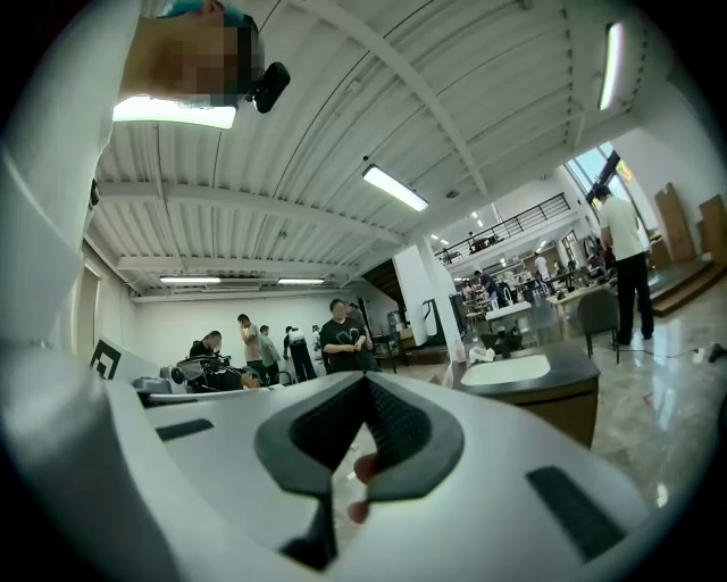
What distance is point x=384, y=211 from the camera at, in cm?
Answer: Approximately 267.7 centimeters
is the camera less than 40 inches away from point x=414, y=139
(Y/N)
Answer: N
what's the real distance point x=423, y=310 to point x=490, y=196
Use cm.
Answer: Approximately 266.9 centimeters
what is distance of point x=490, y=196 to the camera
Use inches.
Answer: Approximately 91.1 inches
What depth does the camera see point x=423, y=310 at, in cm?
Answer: Approximately 379.9 centimeters
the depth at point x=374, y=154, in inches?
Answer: Approximately 61.3 inches
